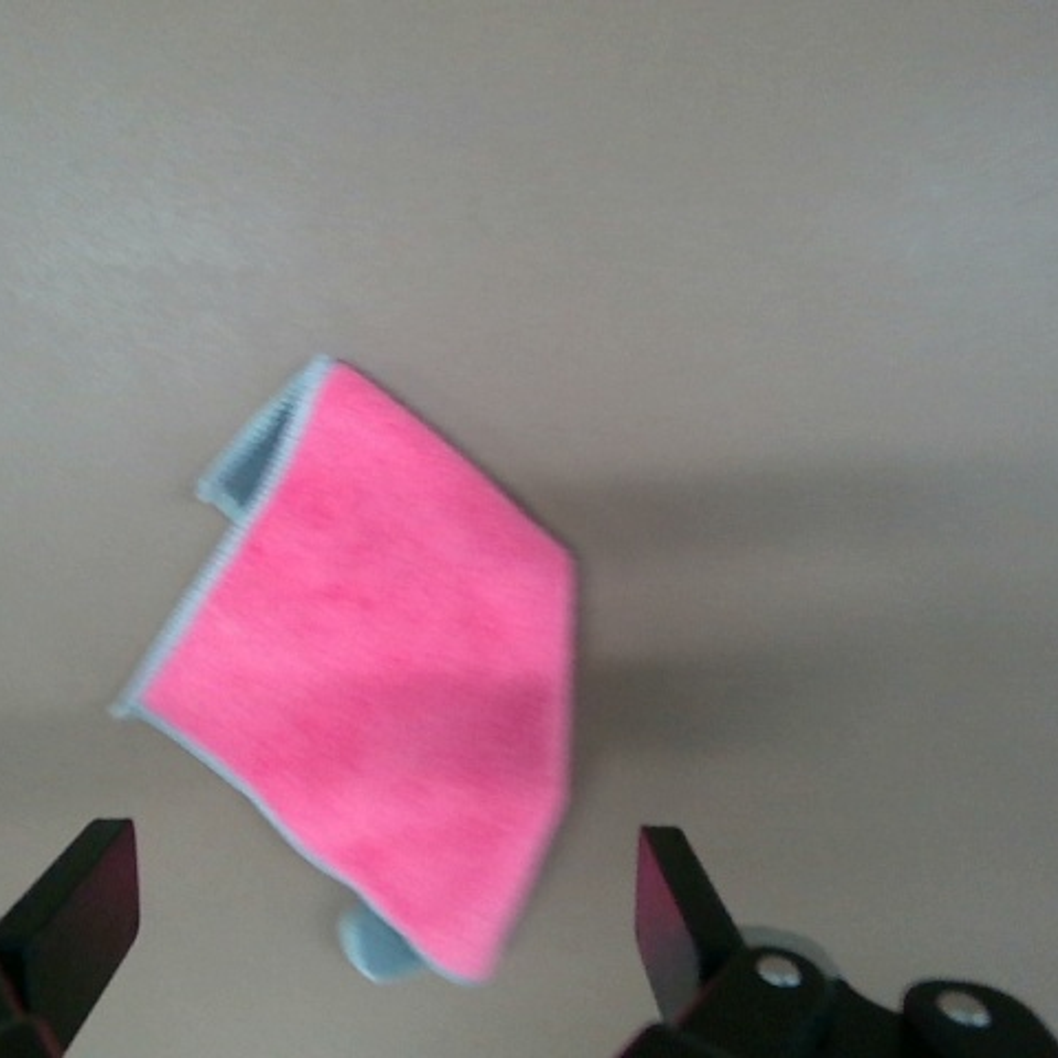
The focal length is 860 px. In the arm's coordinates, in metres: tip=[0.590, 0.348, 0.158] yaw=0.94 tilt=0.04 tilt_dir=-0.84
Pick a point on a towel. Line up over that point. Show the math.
Towel: pixel (364, 660)
Spot straight below the gripper: (420, 632)
Offset right in the picture ≈ -0.021 m
Offset up in the picture ≈ -0.012 m
Picture right, in the arm's axes = (cos(yaw), sin(yaw)) = (cos(0.94), sin(0.94)) = (0.590, 0.808)
Picture up, in the arm's axes = (-sin(yaw), cos(yaw)) = (-0.808, 0.590)
Move = offset right × picture right + offset up × picture up = -0.021 × (0.590, 0.808) + (-0.012) × (-0.808, 0.590) = (-0.003, -0.024) m
Goal = tip + move = (0.590, 0.348) + (-0.003, -0.024) = (0.587, 0.324) m
Distance to move = √((-0.003)² + (-0.024)²) = 0.024 m
Already lined up (within 0.02 m)? 0.024 ≥ 0.02, so no
